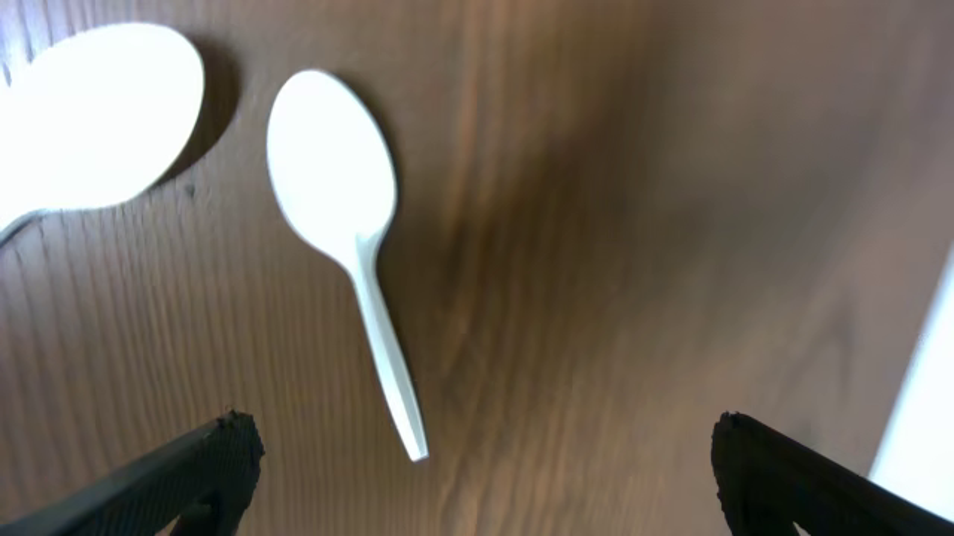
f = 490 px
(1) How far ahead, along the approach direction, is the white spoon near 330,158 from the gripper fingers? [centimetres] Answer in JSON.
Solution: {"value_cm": 8.8}
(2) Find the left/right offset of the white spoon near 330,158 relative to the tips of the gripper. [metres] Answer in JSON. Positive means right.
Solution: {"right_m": -0.049}
